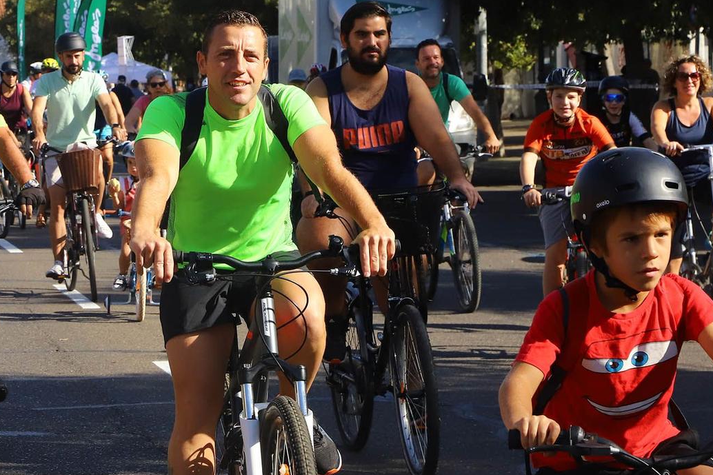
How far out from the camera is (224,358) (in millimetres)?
10185

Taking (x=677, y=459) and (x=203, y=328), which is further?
(x=203, y=328)

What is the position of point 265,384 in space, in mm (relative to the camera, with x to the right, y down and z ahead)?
(-257, 417, 9658)

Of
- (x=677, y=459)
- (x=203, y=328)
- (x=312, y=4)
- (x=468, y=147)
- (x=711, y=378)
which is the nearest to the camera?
(x=677, y=459)

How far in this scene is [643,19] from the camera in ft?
174

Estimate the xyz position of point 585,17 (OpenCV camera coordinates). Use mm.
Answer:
(3761, -3610, 56152)

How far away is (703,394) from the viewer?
17996 millimetres

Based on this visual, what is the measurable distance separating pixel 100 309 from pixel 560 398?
19748mm

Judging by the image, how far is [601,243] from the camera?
7.58 meters

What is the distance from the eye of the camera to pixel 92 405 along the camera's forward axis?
18296 mm

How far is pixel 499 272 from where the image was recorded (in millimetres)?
31351

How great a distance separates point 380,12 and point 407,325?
2060 mm

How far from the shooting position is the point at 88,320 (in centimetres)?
2578

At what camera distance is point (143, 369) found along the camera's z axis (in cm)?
2082

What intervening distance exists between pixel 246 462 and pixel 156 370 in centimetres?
1158

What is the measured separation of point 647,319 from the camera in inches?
301

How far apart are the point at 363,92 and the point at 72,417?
9.27 feet

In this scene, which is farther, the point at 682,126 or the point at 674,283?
the point at 682,126

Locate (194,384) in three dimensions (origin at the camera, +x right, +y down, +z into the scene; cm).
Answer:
(-48, 44, 1009)

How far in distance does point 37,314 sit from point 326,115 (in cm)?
1126

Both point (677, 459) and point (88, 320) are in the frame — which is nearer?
point (677, 459)

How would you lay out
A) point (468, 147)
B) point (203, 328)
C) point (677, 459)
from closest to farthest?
point (677, 459) < point (203, 328) < point (468, 147)

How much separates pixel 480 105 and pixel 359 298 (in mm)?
48962
